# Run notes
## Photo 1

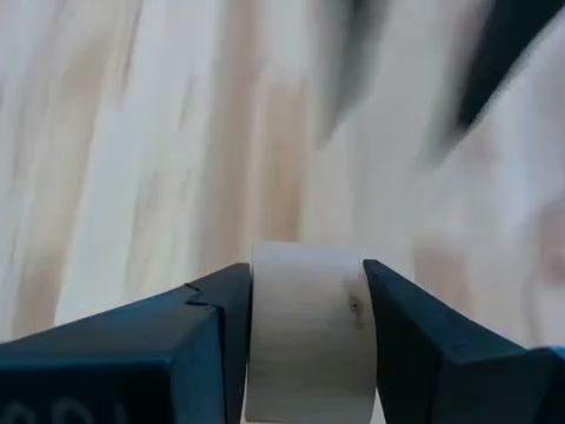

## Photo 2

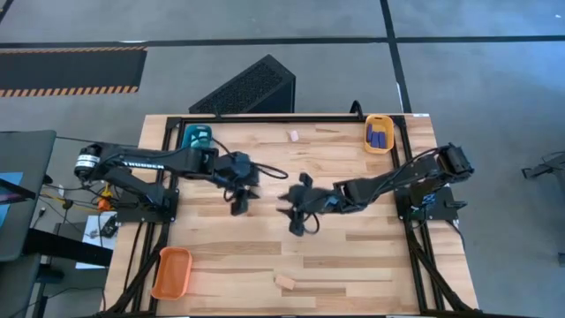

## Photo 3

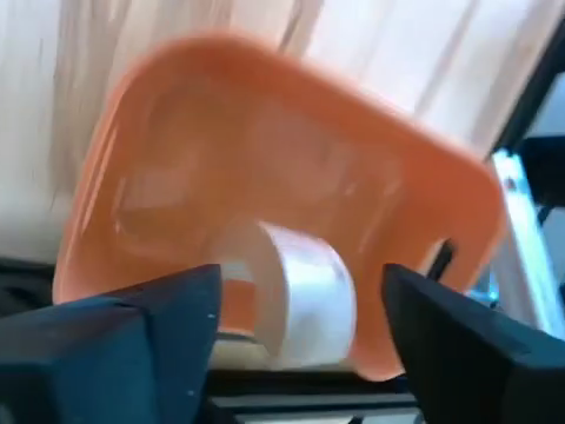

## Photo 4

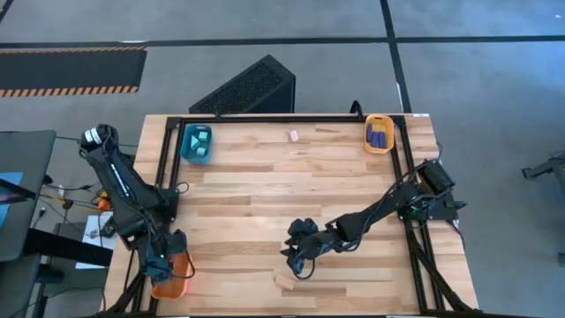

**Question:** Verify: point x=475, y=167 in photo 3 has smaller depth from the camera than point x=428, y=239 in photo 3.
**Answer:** yes

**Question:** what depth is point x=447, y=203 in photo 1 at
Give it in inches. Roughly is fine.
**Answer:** 13 inches

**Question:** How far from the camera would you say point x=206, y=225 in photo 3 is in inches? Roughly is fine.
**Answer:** 7 inches

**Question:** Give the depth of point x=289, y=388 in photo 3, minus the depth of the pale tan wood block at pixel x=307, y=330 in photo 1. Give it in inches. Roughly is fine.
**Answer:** 4 inches

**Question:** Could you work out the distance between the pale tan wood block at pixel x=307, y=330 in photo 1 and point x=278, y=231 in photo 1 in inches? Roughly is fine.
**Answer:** 8 inches

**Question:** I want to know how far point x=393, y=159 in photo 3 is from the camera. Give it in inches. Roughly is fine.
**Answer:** 7 inches

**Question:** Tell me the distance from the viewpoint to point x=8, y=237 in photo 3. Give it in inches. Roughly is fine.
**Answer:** 6 inches

